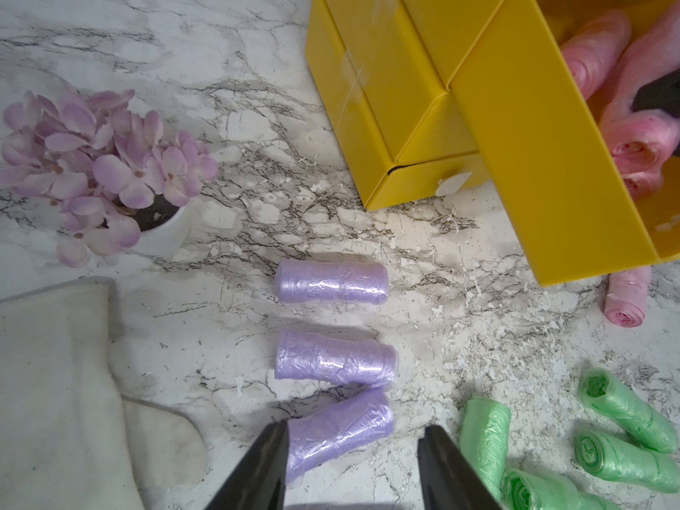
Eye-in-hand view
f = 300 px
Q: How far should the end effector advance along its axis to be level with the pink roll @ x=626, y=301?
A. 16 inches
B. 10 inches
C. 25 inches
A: B
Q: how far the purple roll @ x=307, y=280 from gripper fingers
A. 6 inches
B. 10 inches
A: A
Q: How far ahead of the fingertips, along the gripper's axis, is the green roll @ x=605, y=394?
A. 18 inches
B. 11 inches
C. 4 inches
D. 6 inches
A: D
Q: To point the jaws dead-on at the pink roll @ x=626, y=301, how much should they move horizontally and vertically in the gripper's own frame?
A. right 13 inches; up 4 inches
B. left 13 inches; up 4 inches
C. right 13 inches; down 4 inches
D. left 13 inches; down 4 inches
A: C
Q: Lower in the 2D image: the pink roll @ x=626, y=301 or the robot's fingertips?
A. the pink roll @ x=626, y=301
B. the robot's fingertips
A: B
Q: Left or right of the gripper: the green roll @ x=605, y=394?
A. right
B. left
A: A
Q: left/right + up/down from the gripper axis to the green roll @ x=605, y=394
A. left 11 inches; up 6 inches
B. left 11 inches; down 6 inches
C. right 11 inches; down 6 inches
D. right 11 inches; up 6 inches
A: C
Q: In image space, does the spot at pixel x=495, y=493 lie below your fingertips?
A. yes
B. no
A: A
